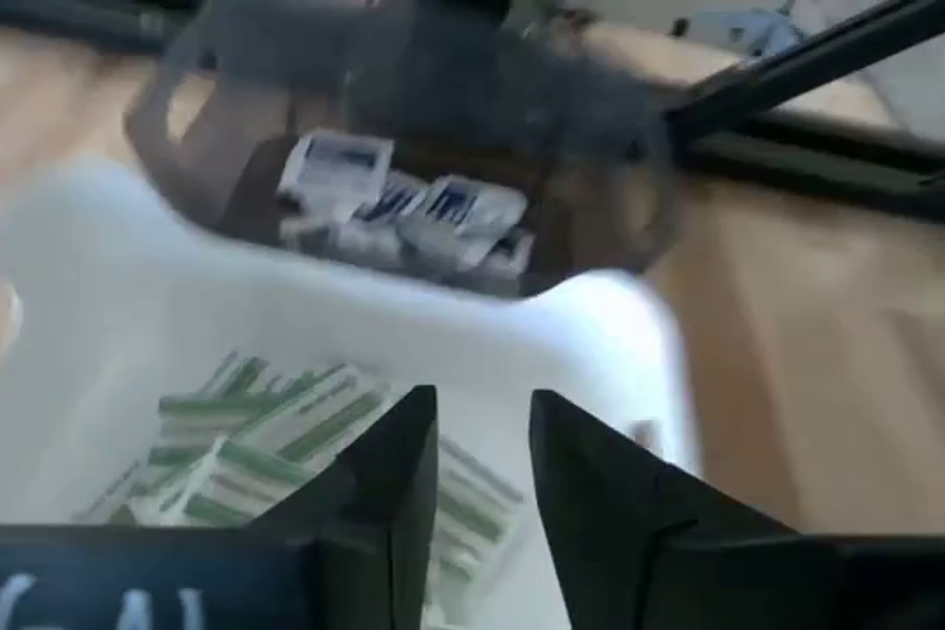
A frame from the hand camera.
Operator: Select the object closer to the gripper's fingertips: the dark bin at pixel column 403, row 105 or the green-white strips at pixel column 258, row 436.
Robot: The green-white strips.
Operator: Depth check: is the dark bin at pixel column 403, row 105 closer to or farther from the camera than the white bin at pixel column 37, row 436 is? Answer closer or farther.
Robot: Farther.
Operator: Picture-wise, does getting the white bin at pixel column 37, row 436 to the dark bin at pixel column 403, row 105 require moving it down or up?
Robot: Up.
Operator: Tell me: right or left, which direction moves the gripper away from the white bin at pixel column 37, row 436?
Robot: Right.
